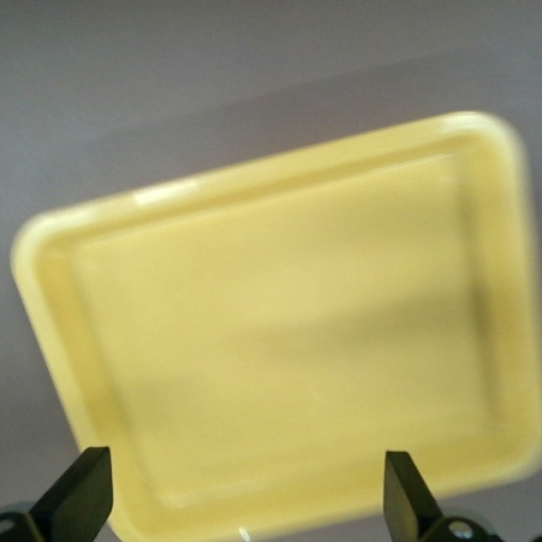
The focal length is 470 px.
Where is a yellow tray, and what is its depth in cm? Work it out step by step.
Pixel: (260, 325)
Opposite edges: (255, 161), (340, 520)
Size in pixels = sqrt((340 - 255)**2 + (520 - 161)**2) = 369 px
Physical size ~ 26.7 cm
Depth = focal length * physical size / size in pixels = 470 * 26.7 / 369 = 34.0 cm
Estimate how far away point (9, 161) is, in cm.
31.7
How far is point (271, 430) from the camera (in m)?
0.365
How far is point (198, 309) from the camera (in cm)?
34.3
